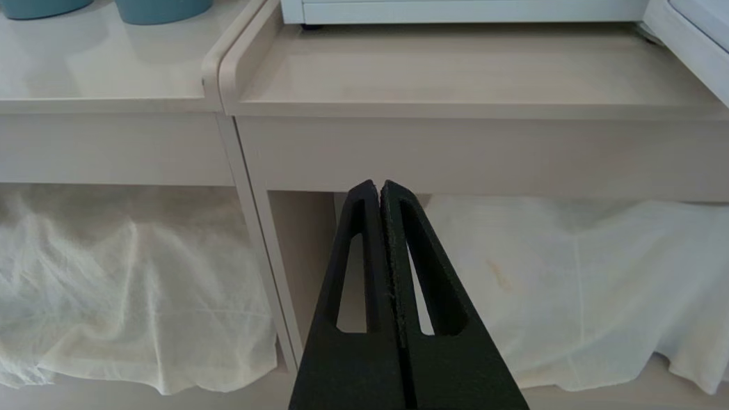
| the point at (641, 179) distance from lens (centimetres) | 42 |
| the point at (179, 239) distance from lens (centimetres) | 69 |
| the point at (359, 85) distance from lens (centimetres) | 40 |
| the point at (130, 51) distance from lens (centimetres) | 49 |
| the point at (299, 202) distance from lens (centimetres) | 60 |
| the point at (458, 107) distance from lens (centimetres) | 38 |
